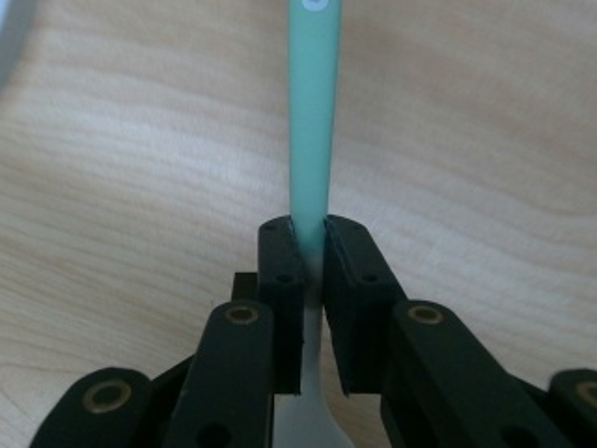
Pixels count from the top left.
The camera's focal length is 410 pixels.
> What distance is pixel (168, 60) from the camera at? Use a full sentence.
The distance from the camera to pixel (168, 60) is 144 millimeters.
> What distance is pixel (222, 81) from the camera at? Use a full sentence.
The distance from the camera to pixel (222, 81) is 143 millimeters.
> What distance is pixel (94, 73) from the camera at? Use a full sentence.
The distance from the camera to pixel (94, 73) is 143 millimeters.
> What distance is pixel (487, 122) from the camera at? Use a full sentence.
The distance from the camera to pixel (487, 122) is 143 millimeters.
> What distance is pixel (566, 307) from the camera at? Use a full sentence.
The distance from the camera to pixel (566, 307) is 137 millimeters.
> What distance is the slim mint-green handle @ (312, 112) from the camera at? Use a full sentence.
The distance from the camera to the slim mint-green handle @ (312, 112) is 84 millimeters.
